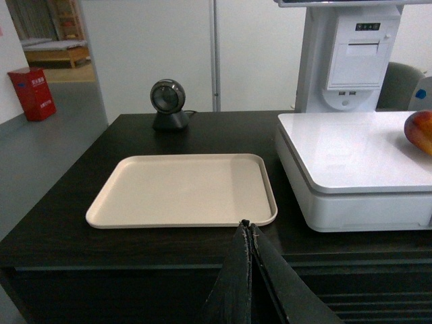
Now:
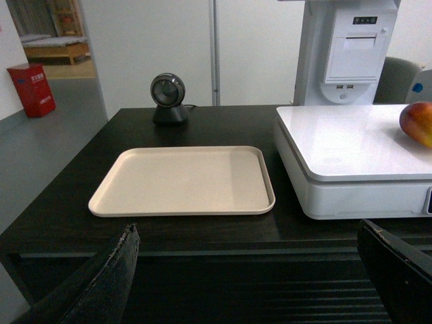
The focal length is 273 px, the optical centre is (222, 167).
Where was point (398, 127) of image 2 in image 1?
[402, 136]
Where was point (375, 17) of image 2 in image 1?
[378, 24]
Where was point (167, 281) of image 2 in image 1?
[167, 295]
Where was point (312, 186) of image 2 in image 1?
[315, 198]
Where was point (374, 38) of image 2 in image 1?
[377, 45]
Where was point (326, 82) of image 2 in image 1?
[328, 88]
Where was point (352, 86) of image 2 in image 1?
[355, 93]
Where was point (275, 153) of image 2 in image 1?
[277, 161]
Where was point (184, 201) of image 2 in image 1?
[184, 211]
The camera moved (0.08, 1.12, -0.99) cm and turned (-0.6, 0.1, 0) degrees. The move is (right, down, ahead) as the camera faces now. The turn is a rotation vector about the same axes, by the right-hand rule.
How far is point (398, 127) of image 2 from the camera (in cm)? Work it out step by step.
Match in image 1: (402, 136)
Lens distortion: small
Corrected for the turn = (402, 136) rotated by (0.6, -0.1, 0) degrees = (402, 133)
Shift in y = 133 - 127 = 6 px, too small to triangulate
Depth by eye ≈ 48.2 cm
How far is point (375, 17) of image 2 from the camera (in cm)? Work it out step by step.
Match in image 1: (378, 24)
Lens distortion: small
Corrected for the turn = (378, 24) rotated by (0.6, -0.1, 0) degrees = (378, 20)
Shift in x = 378 - 375 = 3 px, too small to triangulate
Depth by eye ≈ 54.1 cm
